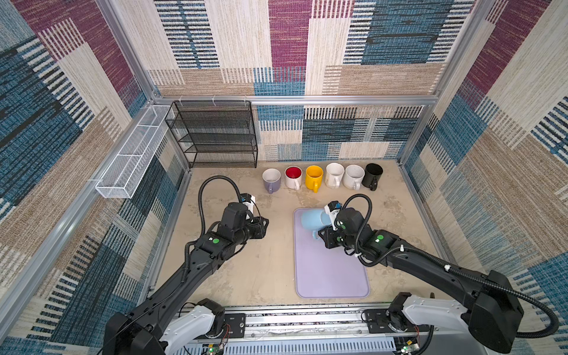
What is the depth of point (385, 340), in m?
0.721
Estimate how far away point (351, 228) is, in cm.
62.5
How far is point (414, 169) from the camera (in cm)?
116.7
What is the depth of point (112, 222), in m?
0.737
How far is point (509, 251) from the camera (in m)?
0.674
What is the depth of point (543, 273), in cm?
58.4
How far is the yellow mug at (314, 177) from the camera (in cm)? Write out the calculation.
Edges: (312, 190), (315, 164)
Actual span ≈ 12.8 cm
Apparent span = sqrt((315 - 312)^2 + (190 - 164)^2) = 26 px
Focal length ≈ 220 px
Depth = focal length * actual span / apparent span = 220 * 12.8 / 26 = 108.3 cm
